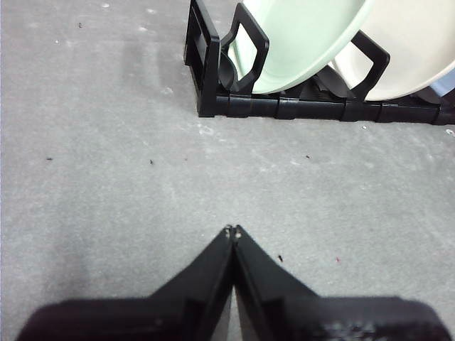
Where in the image do you see the green plate, and how far from the camera (in metres)? Return JSON. Answer: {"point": [303, 40], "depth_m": 0.318}
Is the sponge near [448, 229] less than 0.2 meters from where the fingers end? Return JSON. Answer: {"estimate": null}
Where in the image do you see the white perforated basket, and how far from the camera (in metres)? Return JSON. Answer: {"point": null, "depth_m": null}
